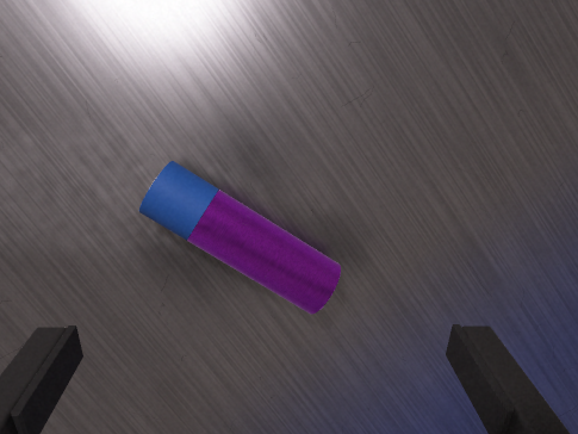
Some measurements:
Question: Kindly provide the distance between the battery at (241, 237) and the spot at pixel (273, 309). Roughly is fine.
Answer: Close to 4 centimeters.

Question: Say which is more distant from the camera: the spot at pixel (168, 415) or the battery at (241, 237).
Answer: That's the spot at pixel (168, 415).

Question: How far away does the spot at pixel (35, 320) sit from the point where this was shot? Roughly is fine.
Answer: 15 centimeters or so.

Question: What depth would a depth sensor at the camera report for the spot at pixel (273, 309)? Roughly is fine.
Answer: 16 centimeters or so.

